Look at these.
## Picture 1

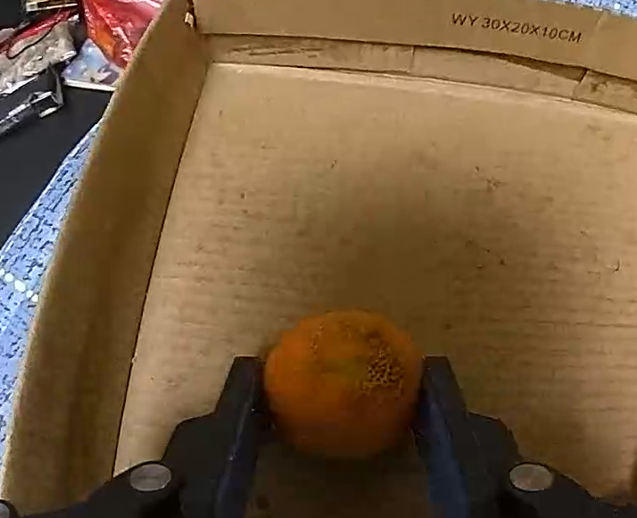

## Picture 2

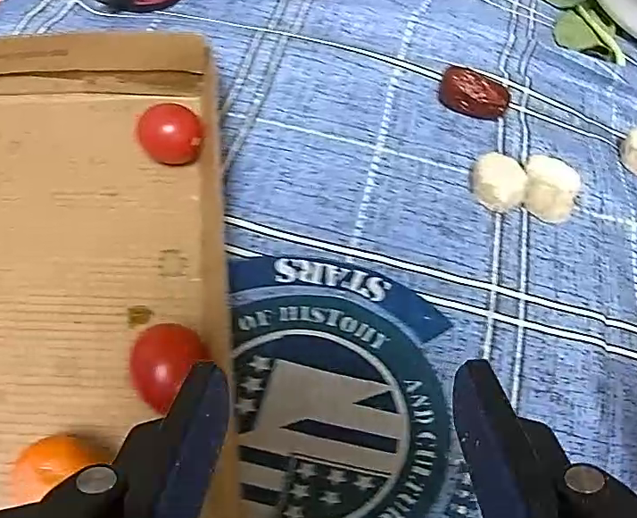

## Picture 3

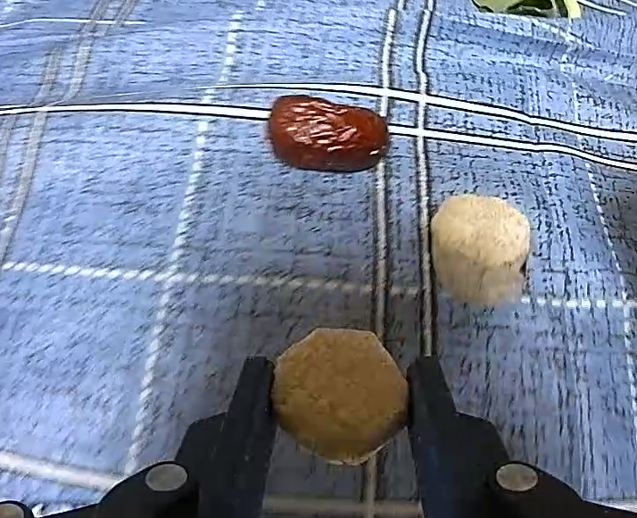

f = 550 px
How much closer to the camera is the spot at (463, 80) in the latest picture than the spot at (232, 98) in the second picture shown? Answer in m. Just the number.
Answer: 0.074
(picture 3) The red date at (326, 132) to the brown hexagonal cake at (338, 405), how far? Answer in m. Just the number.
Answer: 0.107
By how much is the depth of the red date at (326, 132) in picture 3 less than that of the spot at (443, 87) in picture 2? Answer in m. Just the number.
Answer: 0.122
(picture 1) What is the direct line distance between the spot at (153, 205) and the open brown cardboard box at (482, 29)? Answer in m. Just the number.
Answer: 0.108
